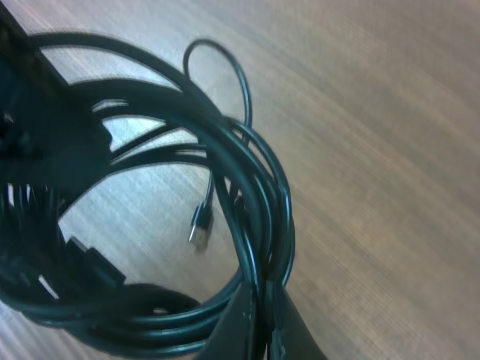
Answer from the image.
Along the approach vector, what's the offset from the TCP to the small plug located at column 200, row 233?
Roughly 5.8 inches.
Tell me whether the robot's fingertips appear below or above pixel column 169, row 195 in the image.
The robot's fingertips appear below pixel column 169, row 195 in the image.
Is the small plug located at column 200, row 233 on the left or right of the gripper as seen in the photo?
I'm going with left.
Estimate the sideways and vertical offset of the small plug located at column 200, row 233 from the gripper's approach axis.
The gripper should go 2.0 inches left and 3.1 inches down.
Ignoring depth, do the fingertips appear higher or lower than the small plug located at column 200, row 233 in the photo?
In the photo, the fingertips appear lower than the small plug located at column 200, row 233.
